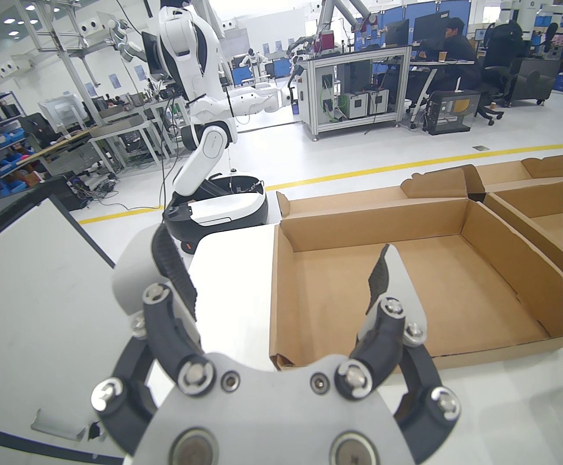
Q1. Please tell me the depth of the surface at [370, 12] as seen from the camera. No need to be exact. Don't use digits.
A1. two hundred twenty-five centimetres

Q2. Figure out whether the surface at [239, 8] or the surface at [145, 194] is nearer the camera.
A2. the surface at [145, 194]

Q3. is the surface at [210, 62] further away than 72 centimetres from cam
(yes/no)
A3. yes

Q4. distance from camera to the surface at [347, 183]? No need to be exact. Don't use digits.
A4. one hundred ninety-three centimetres

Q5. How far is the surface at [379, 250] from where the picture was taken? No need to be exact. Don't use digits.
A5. thirty-five centimetres

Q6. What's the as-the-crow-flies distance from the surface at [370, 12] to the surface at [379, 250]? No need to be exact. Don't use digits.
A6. three hundred thirty-nine centimetres

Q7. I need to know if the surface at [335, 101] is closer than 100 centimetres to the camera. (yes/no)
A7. no

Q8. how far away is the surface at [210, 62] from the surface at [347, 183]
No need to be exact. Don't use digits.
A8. one hundred forty-two centimetres

